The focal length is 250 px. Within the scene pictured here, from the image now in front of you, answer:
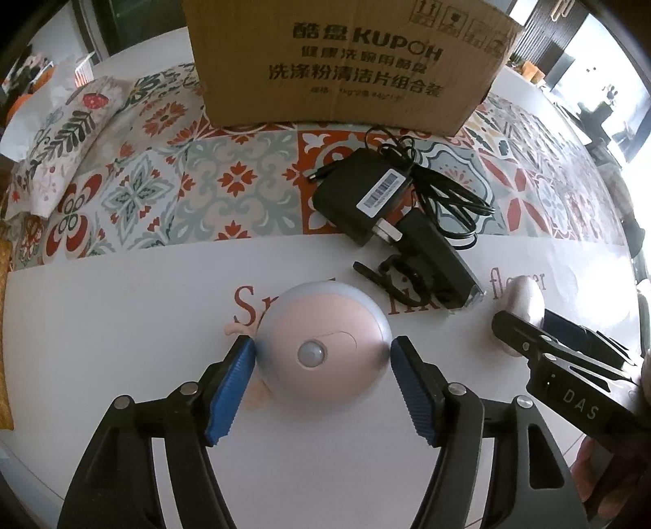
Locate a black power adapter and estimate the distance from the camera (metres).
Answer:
(362, 195), 0.138 metres

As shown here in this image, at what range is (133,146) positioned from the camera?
16.8 cm

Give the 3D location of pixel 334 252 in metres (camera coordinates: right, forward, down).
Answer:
(0.007, 0.158, -0.015)

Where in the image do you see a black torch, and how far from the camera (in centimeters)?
(440, 265), 13.5 centimeters

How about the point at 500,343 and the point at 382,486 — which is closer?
the point at 382,486

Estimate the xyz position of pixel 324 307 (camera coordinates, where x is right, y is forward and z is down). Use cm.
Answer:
(0.1, 11.7, 1.5)

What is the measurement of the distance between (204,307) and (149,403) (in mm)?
79

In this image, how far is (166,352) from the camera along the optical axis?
0.130 m

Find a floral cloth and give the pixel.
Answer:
(61,138)

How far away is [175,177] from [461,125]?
0.257 m

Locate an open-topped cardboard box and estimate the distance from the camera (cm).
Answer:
(346, 69), 13.1 cm

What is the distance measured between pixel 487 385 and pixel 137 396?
0.812ft

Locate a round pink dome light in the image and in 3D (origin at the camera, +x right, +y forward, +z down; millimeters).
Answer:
(326, 338), at (2, 111, 28)

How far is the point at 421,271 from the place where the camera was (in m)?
0.137

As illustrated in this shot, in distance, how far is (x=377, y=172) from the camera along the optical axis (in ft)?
0.462

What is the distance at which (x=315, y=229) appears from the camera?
161mm

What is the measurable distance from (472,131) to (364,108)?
15.3 cm

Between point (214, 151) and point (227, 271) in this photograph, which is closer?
point (227, 271)

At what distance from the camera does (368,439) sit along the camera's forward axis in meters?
0.129

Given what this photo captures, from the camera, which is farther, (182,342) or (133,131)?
(133,131)

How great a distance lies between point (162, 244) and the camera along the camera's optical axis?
0.483 feet

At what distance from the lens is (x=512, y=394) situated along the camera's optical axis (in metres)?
0.144
